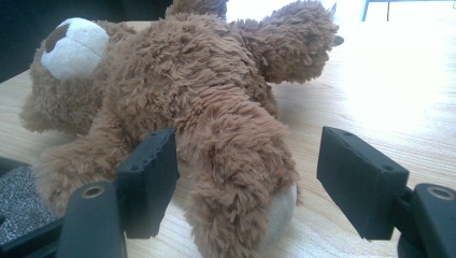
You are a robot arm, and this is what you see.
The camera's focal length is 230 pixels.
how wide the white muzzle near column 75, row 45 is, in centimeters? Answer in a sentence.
The estimated width of the white muzzle near column 75, row 45 is 5.1 cm.
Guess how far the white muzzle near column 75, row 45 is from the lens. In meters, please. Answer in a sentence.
The white muzzle near column 75, row 45 appears at a camera distance of 0.221 m.
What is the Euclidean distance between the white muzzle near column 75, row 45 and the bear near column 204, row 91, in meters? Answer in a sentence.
In the real scene, the white muzzle near column 75, row 45 and the bear near column 204, row 91 are separated by 0.147 m, point to point.
